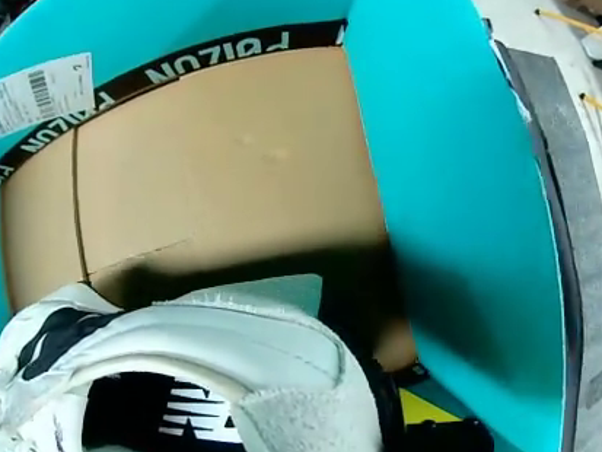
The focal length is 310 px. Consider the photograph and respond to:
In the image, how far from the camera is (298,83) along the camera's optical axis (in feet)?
0.753

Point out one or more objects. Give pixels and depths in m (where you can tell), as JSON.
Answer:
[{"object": "paper tag", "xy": [34, 92]}, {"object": "brown cardboard liner", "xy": [223, 168], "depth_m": 0.222}, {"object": "shoe", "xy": [223, 372]}]

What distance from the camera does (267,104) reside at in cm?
22.7

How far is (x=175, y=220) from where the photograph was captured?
0.716 ft

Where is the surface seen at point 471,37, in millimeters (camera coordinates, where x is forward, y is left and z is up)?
(79, -52, 69)

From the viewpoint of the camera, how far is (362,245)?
0.214 metres

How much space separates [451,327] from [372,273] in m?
0.079

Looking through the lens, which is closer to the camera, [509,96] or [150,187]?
[509,96]

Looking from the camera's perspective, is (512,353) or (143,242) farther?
(143,242)

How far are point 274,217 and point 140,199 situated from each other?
112 millimetres

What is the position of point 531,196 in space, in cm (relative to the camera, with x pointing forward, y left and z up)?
(7.2, -6.7, 1.2)

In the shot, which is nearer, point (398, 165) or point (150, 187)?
point (398, 165)

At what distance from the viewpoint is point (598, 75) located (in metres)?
1.129

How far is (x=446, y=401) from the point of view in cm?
14.4

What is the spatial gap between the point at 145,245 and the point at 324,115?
16.7cm

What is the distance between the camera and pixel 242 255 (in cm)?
21.5

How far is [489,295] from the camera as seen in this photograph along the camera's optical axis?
103mm

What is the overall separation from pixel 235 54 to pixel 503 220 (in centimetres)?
23.0
